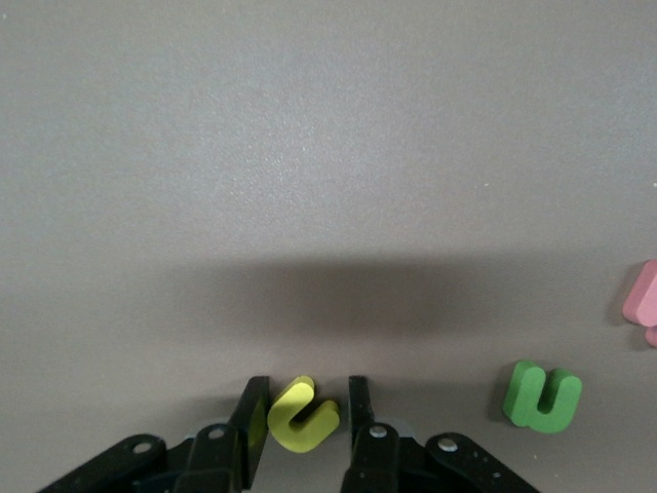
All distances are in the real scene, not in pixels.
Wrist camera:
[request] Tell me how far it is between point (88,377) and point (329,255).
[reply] 10.8 centimetres.
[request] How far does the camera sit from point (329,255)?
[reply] 15.4 centimetres.
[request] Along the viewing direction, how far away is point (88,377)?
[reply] 15.8 centimetres.
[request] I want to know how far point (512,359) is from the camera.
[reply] 15.7 centimetres.
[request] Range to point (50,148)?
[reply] 15.1 centimetres.
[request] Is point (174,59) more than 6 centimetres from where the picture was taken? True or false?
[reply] True.
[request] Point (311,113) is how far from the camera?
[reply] 14.9 centimetres.
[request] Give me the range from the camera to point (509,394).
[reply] 15.5 centimetres.
